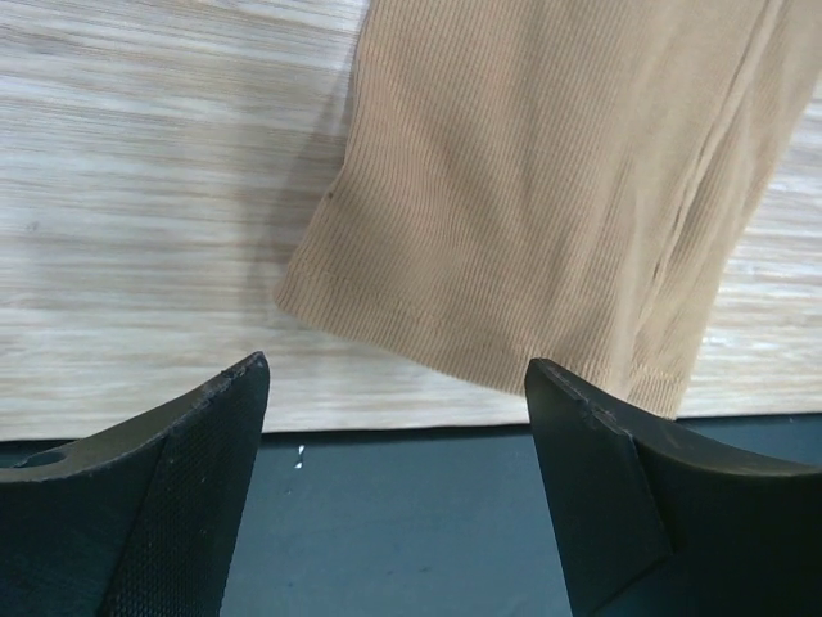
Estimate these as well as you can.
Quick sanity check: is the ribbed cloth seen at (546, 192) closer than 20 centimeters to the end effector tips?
Yes.

